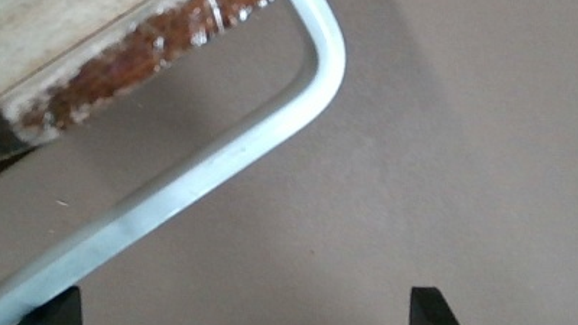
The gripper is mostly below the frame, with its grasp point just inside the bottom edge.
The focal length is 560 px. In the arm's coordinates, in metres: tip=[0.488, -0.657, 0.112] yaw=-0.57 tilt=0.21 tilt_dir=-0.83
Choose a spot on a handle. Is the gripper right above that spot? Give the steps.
Handle: at (187, 174)
Spot straight below the gripper: (210, 200)
Error right in the image ≈ -0.015 m
Error up in the image ≈ 0.048 m
Image right, in the arm's axes = (cos(yaw), sin(yaw)) = (cos(-0.57), sin(-0.57)) = (0.842, -0.540)
Image up, in the arm's axes = (-sin(yaw), cos(yaw)) = (0.540, 0.842)
Move = error right · image right + error up · image up = -0.015 · (0.842, -0.540) + 0.048 · (0.540, 0.842) = (0.013, 0.049) m
Goal = tip + move = (0.488, -0.657) + (0.013, 0.049) = (0.501, -0.608) m
Distance to move = √(0.013² + 0.049²) = 0.051 m
Lined up (within 0.02 m)? 0.051 ≥ 0.02, so no
